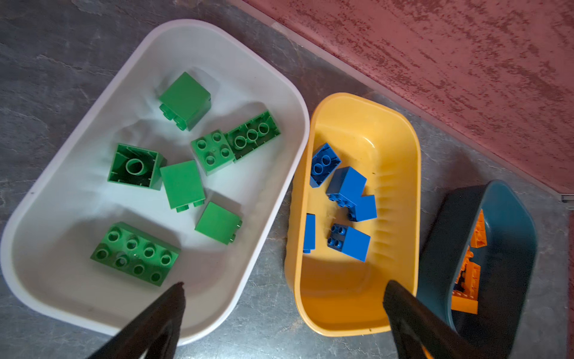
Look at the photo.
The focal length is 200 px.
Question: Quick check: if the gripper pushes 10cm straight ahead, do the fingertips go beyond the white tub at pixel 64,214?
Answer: yes

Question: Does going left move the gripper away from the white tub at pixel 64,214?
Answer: no

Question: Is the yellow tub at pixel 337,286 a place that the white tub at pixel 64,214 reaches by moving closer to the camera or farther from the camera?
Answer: farther

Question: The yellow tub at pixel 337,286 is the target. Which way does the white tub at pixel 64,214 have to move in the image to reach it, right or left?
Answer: right

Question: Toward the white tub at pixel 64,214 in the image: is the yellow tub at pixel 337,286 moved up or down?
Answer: up

